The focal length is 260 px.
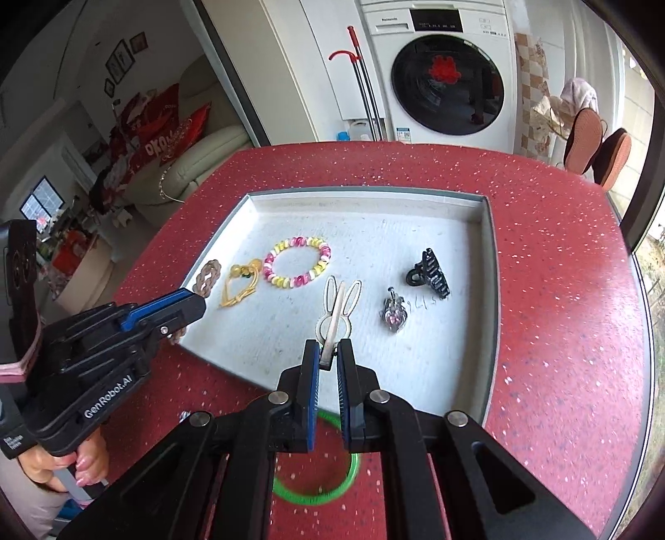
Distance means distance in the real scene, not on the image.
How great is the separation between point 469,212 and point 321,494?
276 mm

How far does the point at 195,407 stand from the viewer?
0.20 meters

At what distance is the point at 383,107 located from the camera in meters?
0.97

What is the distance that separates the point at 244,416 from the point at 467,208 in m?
0.25

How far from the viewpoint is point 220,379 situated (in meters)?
0.21

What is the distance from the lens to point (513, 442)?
4.51 inches

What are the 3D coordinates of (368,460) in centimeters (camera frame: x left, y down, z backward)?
(-2.9, 12.1, -14.3)

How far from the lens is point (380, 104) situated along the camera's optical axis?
0.96 metres

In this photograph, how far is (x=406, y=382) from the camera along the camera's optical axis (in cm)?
16.4

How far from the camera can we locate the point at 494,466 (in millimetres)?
45

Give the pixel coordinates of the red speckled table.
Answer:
[560,290]

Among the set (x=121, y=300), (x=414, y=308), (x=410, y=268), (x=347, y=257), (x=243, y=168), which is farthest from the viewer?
(x=243, y=168)

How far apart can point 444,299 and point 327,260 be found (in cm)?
11.1

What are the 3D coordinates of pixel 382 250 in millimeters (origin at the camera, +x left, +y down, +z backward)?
(-54, -32, -237)

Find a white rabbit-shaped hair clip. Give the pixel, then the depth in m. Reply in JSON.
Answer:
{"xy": [339, 303], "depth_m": 0.144}

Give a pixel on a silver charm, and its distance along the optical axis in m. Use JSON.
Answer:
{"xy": [393, 315], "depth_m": 0.192}

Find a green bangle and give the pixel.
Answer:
(332, 486)

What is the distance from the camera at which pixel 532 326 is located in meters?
0.15

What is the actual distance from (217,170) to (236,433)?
593 millimetres

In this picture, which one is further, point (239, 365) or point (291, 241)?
point (291, 241)
